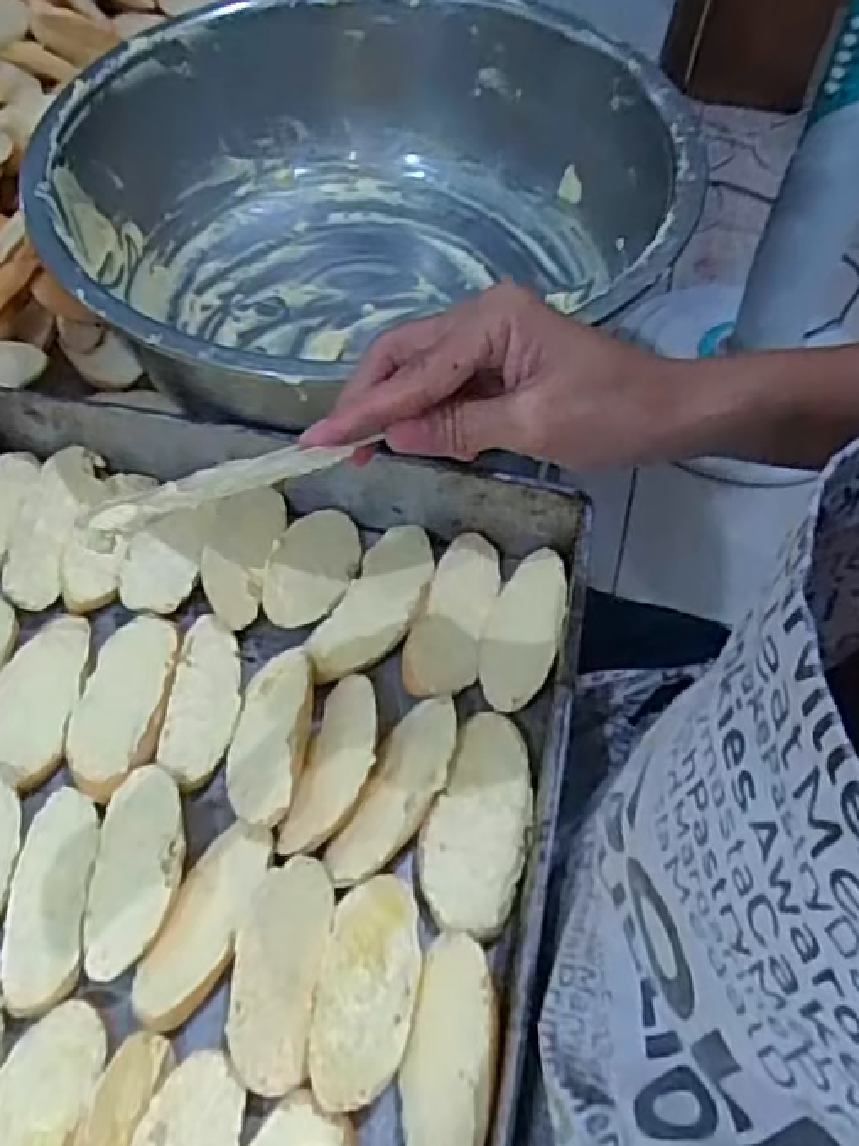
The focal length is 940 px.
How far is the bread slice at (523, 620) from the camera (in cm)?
48.5
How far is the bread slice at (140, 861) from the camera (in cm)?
41.6
